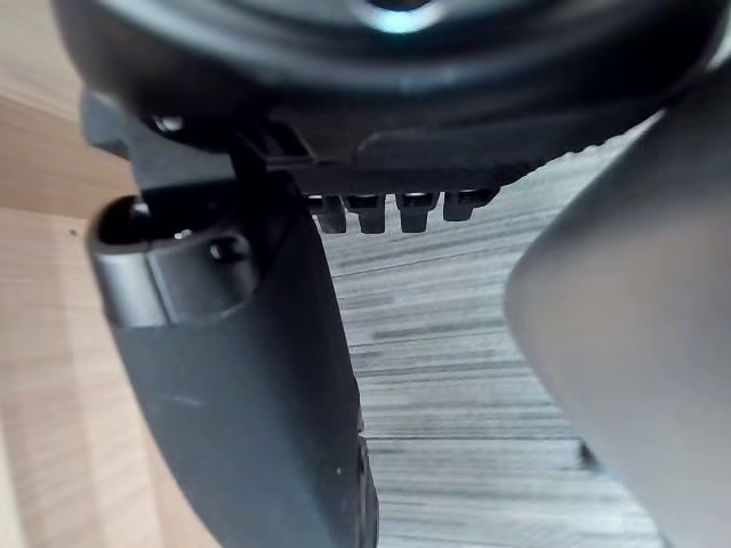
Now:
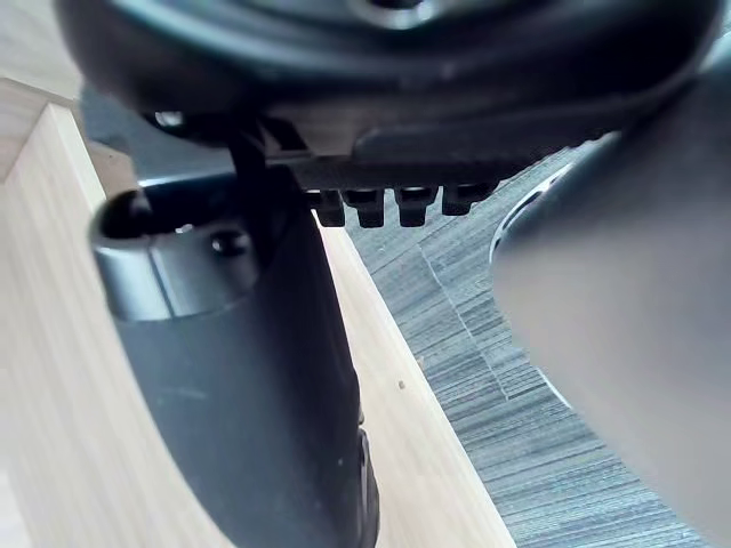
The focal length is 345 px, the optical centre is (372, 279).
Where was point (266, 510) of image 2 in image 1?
moved
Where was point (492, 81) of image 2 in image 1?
on the gripper
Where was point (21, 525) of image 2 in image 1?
out of view
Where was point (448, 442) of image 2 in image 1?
hidden
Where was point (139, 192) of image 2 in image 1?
on the gripper
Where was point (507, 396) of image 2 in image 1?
hidden
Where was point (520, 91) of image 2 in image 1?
on the gripper
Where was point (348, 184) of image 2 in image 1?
on the gripper
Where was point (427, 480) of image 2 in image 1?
hidden
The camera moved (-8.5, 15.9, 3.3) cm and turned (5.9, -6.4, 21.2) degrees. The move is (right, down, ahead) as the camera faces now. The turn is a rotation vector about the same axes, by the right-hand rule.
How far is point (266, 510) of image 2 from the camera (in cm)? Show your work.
Match in image 1: it moved, so can't triangulate
Depth: about 6.7 cm
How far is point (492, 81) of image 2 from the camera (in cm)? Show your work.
Match in image 1: it moves with the camera, so can't triangulate
Depth: about 4.4 cm
